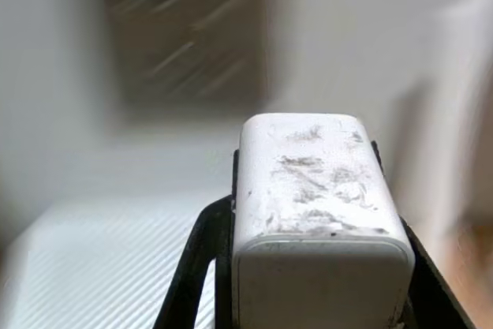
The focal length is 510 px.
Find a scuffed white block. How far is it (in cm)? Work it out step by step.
Pixel: (319, 280)
Opposite edges: (233, 283), (409, 283)
Size in pixels = 409 − 233 = 176 px
Real size ≈ 3.3 cm
Depth = focal length × real size / size in pixels = 510 × 3.3 / 176 = 9.6 cm
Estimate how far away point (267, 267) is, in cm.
9.5
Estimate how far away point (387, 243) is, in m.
0.093
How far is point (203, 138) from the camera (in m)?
0.286
